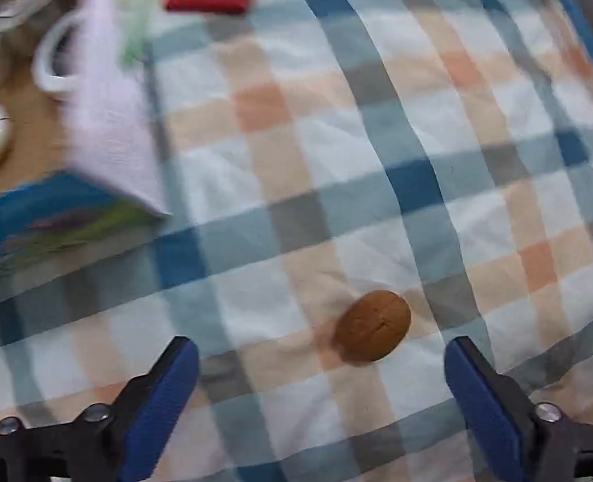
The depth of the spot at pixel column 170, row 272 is 0.184 m.
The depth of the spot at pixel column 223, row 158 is 0.193 m.
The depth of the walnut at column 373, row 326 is 0.174 m.
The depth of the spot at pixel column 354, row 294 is 0.188 m.
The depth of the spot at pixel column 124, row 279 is 0.183 m.
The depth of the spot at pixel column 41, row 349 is 0.174 m.
